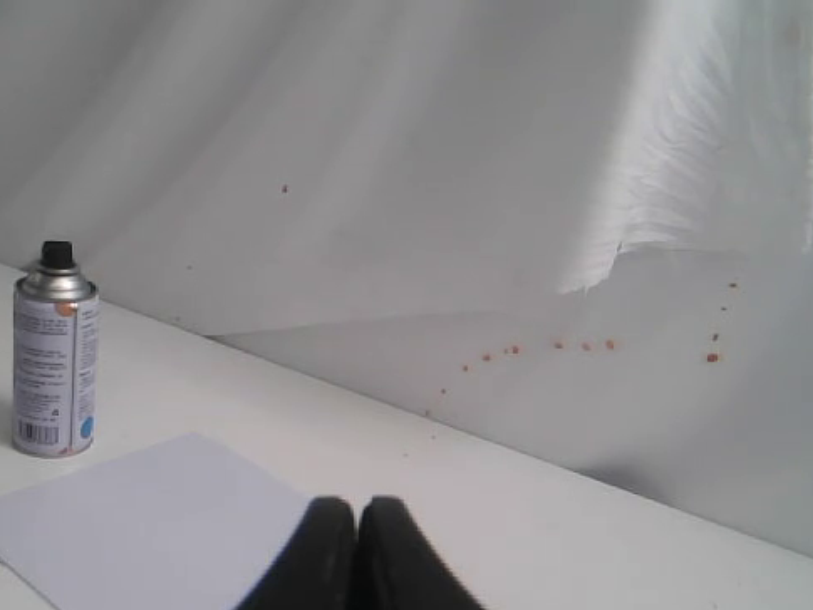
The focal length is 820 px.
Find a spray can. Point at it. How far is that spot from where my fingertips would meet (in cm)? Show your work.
Where the fingertips would meet: pixel (354, 599), depth ≈ 12.0 cm
Spray can: pixel (56, 302), depth ≈ 57.8 cm
Forward = object depth − fingertip depth = 57.8 − 12.0 = 45.8 cm
Right of the fingertips ≈ -20.2 cm
Down from the fingertips ≈ -7.9 cm
Total distance = √(forward² + right² + down²) = √(45.8² + (-20.2)² + (-7.9)²) = 50.7 cm
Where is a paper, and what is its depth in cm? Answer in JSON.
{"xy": [146, 545], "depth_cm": 55.0}
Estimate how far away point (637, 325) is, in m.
0.68
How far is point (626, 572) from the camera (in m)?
0.61
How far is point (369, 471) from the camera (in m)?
0.69
